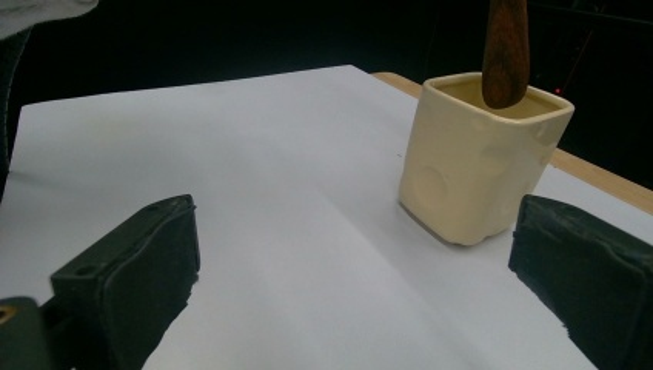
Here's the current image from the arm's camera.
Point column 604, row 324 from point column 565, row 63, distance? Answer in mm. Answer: around 2049 millimeters
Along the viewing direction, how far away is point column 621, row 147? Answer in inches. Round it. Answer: around 51 inches
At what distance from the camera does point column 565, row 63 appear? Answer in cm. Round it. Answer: around 165 centimeters
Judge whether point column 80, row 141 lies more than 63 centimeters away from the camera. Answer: no
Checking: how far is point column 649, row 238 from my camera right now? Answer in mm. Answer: around 284 millimeters
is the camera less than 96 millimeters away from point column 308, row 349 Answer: no
